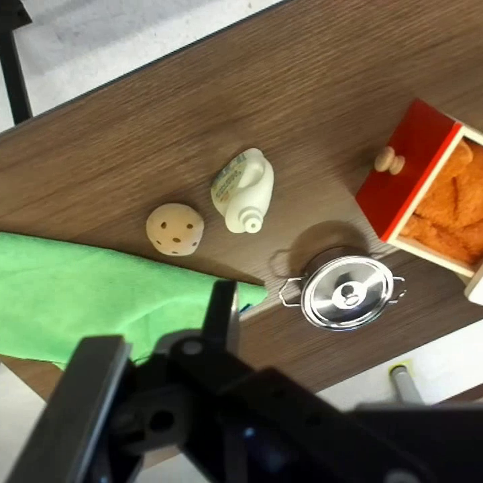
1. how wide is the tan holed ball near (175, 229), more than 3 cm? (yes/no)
yes
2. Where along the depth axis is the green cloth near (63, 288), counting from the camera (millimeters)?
473 mm
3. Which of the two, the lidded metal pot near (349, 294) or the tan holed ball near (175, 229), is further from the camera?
the lidded metal pot
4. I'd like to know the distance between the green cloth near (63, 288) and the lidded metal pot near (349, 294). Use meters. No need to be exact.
0.28 m
